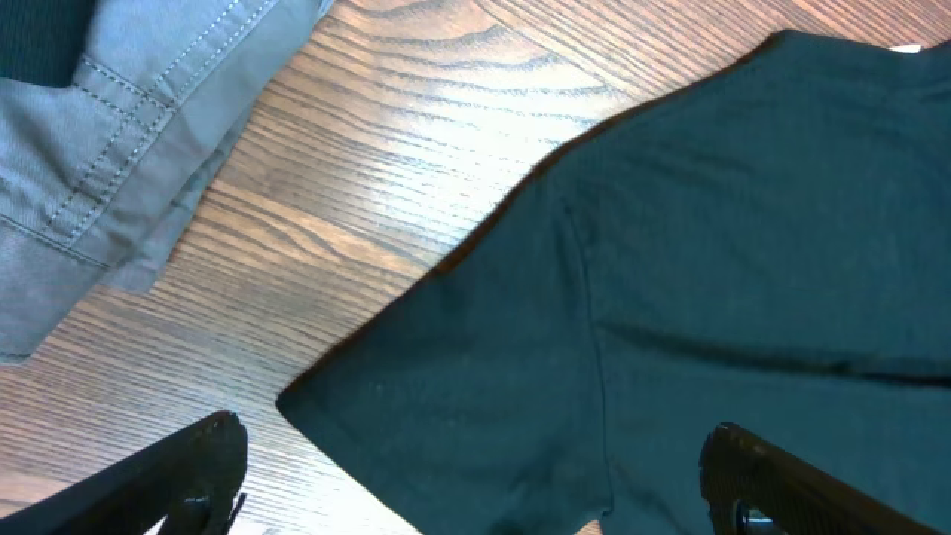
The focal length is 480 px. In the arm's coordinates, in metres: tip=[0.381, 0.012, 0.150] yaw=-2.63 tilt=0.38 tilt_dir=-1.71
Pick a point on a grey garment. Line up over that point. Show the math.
Grey garment: at (116, 143)
Where the gripper would land: (402, 287)
Offset right in the picture ≈ -0.099 m
Offset up in the picture ≈ 0.063 m
Picture right, in the arm's axes = (cos(yaw), sin(yaw)) = (cos(-2.63), sin(-2.63)) = (-0.872, -0.490)
Picture up, in the arm's axes = (-sin(yaw), cos(yaw)) = (0.490, -0.872)
Move = offset right · picture right + offset up · picture up = -0.099 · (-0.872, -0.490) + 0.063 · (0.490, -0.872) = (0.117, -0.006) m
Goal = tip + move = (0.381, 0.012) + (0.117, -0.006) = (0.498, 0.006) m
Length of the move = √(0.117² + (-0.006)²) = 0.117 m
Lined up before moving (within 0.02 m)? 0.117 ≥ 0.02, so no
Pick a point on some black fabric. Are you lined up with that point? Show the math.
Black fabric: at (702, 284)
Where the gripper would land: (402, 287)
Offset right in the picture ≈ 0.177 m
Offset up in the picture ≈ -0.003 m
Picture right, in the arm's axes = (cos(yaw), sin(yaw)) = (cos(-2.63), sin(-2.63)) = (-0.872, -0.490)
Picture up, in the arm's axes = (-sin(yaw), cos(yaw)) = (0.490, -0.872)
Move = offset right · picture right + offset up · picture up = 0.177 · (-0.872, -0.490) + (-0.003) · (0.490, -0.872) = (-0.156, -0.084) m
Goal = tip + move = (0.381, 0.012) + (-0.156, -0.084) = (0.225, -0.072) m
Length of the move = √((-0.156)² + (-0.084)²) = 0.177 m
Lined up (within 0.02 m)? 0.177 ≥ 0.02, so no
